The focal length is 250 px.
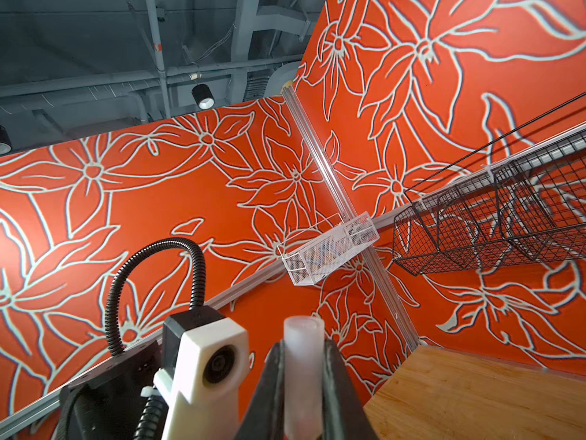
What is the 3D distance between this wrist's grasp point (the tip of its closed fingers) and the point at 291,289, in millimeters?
665

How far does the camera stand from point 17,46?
2.096 meters

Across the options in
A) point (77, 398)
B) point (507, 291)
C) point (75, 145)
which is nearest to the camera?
point (77, 398)

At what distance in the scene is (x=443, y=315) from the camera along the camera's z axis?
2.266 ft

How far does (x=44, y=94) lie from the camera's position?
1.896 meters

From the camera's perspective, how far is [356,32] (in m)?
0.585

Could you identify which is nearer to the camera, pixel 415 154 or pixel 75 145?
pixel 415 154

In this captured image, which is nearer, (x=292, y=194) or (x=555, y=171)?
(x=555, y=171)

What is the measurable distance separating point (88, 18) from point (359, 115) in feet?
9.502

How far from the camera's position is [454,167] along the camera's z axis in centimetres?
51.1

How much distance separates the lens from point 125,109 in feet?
7.868

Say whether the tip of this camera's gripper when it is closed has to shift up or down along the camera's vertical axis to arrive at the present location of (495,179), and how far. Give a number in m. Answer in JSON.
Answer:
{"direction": "up", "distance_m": 0.116}

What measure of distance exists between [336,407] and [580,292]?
2.024ft

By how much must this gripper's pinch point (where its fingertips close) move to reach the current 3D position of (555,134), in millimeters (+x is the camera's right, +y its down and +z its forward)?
(410, -174, 267)

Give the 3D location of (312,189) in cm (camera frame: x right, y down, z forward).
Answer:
(6.9, -10.1, 85.4)

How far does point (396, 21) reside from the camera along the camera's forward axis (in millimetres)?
499

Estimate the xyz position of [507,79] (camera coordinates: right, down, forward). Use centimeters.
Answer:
(35.9, -22.0, 38.7)

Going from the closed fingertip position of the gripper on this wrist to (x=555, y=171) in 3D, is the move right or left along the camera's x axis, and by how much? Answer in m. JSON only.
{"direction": "right", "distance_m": 0.424}

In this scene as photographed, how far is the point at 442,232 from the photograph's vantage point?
585 millimetres

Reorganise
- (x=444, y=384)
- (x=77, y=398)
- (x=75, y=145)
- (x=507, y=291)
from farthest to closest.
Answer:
1. (x=75, y=145)
2. (x=444, y=384)
3. (x=507, y=291)
4. (x=77, y=398)

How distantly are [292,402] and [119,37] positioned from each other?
3.273 metres

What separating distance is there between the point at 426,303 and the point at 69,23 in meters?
3.309

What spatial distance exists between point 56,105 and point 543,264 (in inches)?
116.37

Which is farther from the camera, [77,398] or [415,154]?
[415,154]

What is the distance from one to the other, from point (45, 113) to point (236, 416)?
2.921m

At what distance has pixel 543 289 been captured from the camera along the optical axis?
0.461 meters

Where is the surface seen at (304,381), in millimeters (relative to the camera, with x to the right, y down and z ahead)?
(4, 45, 75)
